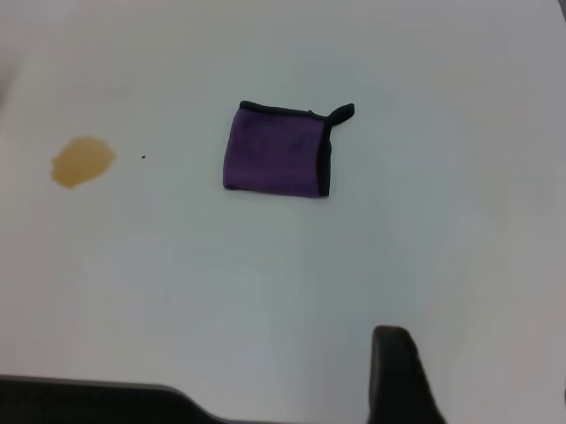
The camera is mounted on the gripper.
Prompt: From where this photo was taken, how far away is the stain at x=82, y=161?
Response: 593 mm

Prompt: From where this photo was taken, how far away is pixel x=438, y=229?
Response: 550 mm

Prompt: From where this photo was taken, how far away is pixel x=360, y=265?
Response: 527 mm

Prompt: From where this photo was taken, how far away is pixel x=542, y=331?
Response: 493 mm

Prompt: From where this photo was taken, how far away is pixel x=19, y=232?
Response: 546 mm

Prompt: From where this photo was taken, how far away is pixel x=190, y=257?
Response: 531 mm

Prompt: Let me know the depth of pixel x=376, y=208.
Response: 562 mm

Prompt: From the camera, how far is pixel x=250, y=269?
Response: 524 mm

